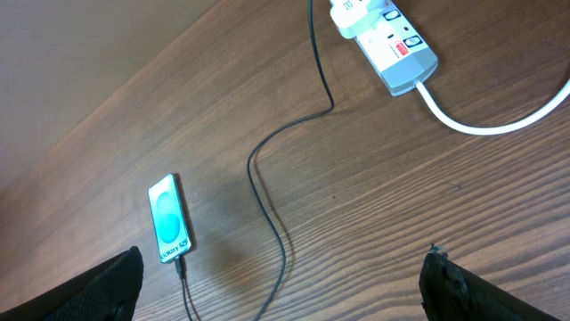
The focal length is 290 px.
### how much left or right till im lined up with the white plug at (354, 13)
Roughly is fine.
Something like 9 cm right.

### I want to know how far the white plug at (354, 13) is from the camera. Roughly is fine.
38 cm from the camera.

### To aim at the white plug at (354, 13), must I shift up or down in what my camera sees?
Up, as the camera sees it.

